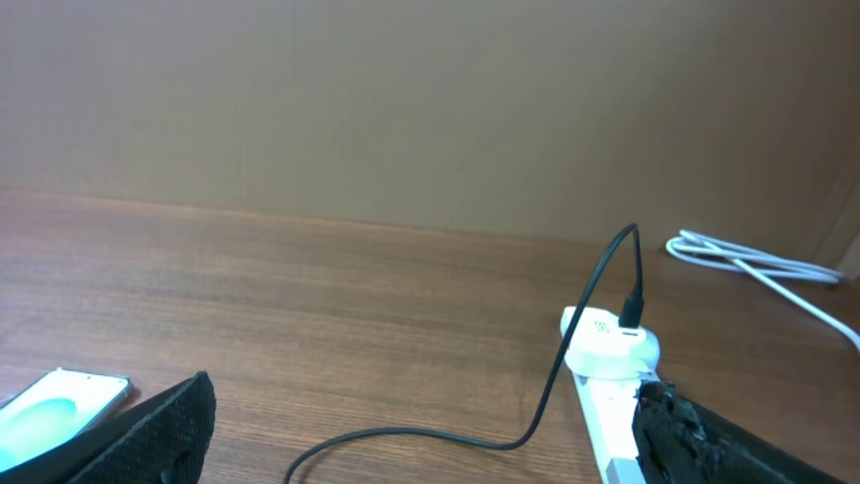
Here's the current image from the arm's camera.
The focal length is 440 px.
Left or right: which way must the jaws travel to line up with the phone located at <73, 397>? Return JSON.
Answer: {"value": "left"}
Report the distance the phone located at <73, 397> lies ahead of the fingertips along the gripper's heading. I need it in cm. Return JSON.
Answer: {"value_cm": 16}
